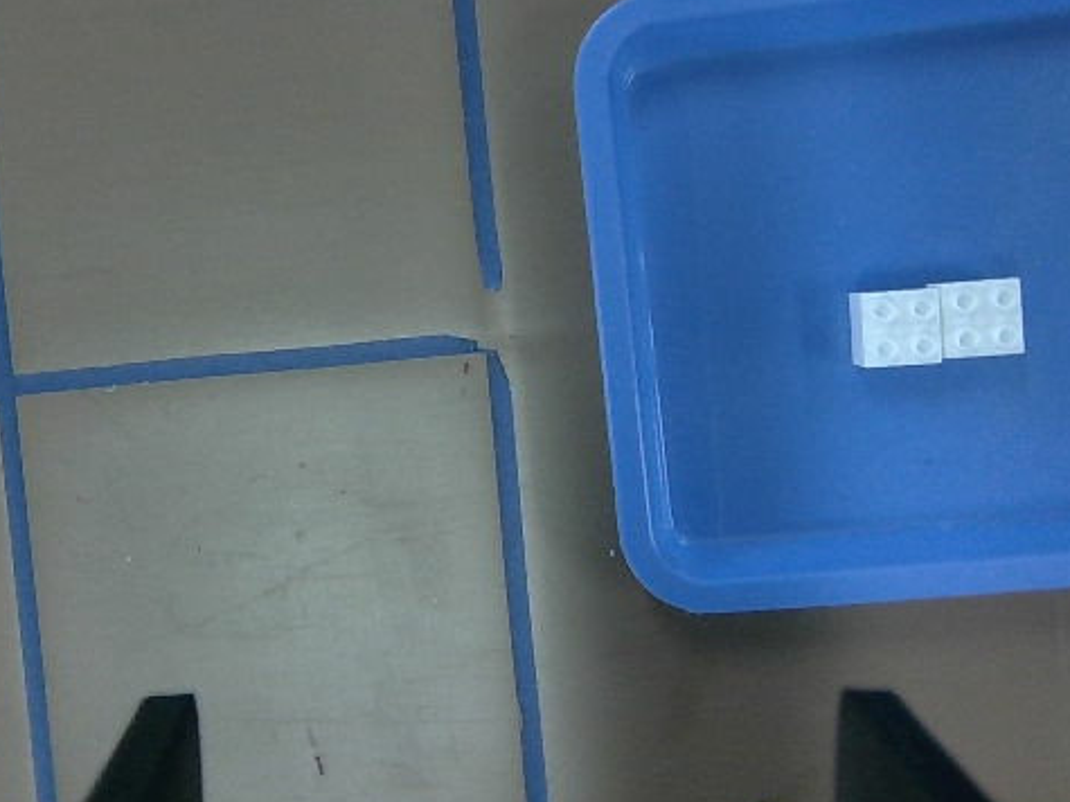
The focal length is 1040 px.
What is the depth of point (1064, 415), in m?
0.451
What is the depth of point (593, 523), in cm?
47.6
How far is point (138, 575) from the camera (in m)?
0.500
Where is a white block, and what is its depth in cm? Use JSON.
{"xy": [895, 323], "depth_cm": 43.9}
